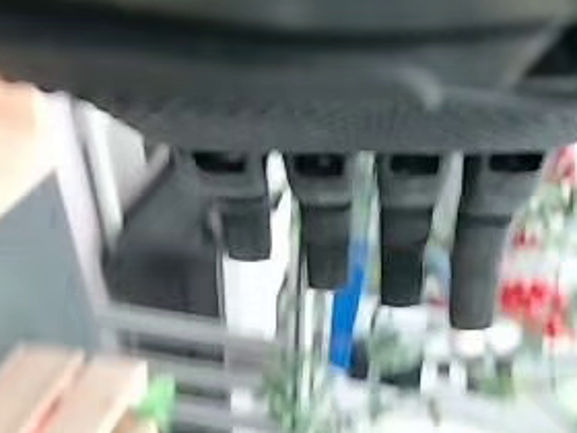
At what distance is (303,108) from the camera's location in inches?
2.83

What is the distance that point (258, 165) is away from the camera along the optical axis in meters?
0.128

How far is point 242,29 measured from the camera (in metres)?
0.058

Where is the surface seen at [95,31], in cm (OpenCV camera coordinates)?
(-1.6, -1.5, 6.0)

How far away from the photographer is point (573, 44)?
6.1 cm

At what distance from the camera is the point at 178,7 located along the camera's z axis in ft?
0.186

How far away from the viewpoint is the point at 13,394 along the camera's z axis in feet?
2.096

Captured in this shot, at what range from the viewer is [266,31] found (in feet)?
0.190

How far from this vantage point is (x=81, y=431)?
598 mm

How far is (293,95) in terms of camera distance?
6.8cm
